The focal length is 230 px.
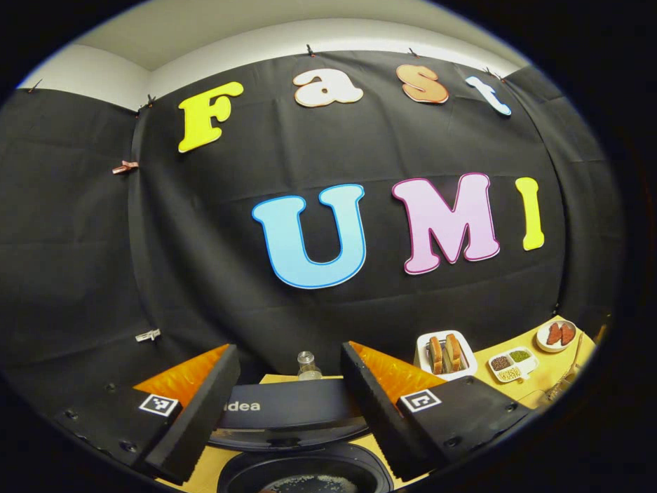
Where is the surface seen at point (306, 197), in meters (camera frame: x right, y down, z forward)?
(-0.061, -0.165, 0.647)

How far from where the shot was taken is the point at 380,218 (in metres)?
0.640

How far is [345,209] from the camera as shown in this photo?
2.107ft

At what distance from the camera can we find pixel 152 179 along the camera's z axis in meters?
0.647

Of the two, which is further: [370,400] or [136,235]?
[136,235]

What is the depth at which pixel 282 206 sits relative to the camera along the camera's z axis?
0.650 m

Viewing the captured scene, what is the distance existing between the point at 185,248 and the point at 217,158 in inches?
14.95

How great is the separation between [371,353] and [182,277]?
0.766 m

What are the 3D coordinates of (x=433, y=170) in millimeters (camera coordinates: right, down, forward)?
(342, -262, 614)

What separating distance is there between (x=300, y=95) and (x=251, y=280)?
761 mm

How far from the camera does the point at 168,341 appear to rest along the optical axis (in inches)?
25.06

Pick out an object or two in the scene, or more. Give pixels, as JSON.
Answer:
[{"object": "open rice cooker", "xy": [305, 476]}]

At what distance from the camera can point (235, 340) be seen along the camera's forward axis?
661 millimetres

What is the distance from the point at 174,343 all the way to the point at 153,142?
3.218ft

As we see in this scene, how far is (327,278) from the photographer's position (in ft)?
2.150

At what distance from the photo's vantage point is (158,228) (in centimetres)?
65.4

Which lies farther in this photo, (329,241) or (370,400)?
(329,241)
